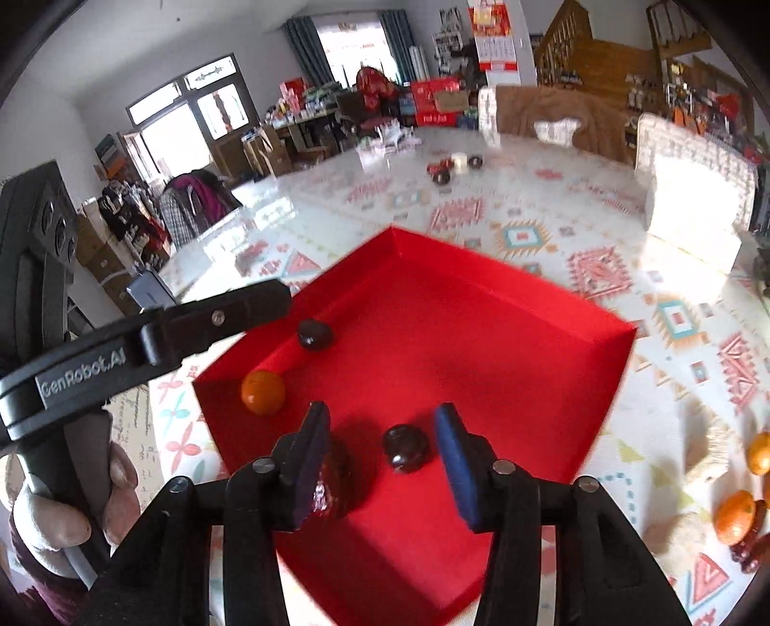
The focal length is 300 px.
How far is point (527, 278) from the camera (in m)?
0.19
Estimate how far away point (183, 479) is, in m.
0.06
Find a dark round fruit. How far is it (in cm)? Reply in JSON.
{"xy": [404, 444], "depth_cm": 14.6}
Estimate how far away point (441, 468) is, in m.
0.15
